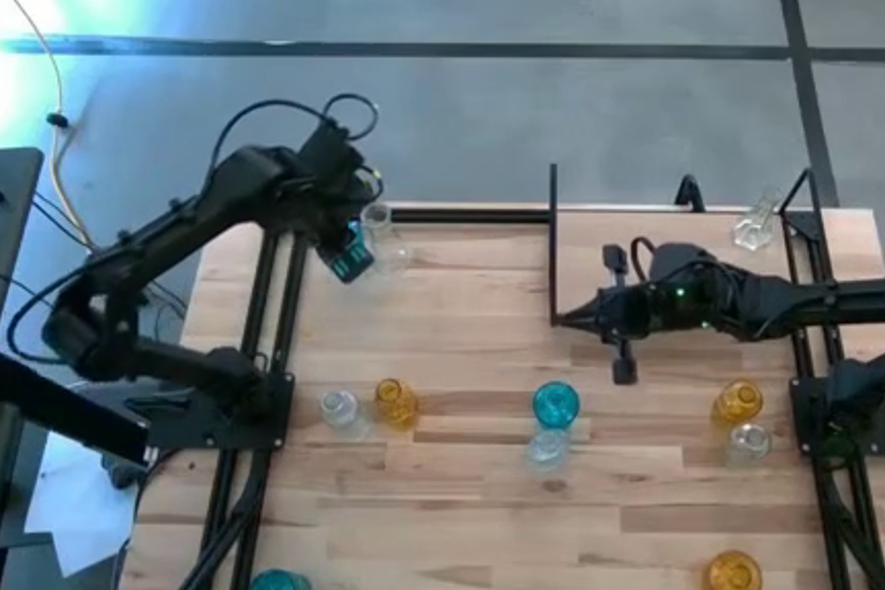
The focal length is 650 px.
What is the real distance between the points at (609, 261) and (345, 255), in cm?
36.1
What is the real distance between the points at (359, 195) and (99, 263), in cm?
33.0
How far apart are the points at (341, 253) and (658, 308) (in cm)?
43.6
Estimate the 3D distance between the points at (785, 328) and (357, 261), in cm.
56.0
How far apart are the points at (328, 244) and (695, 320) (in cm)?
51.2
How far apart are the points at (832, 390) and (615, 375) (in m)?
0.333
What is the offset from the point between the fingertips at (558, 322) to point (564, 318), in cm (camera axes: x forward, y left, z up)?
-1.1, -0.8, 0.6
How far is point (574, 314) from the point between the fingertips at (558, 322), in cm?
3.0
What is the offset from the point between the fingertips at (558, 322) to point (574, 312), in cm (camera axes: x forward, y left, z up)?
-1.8, -2.1, 1.4
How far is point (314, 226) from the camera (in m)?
0.857
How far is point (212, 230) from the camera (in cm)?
71.5
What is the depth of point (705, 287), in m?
0.758
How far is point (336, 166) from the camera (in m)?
0.812
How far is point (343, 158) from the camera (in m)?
0.813
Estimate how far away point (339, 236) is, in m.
0.922
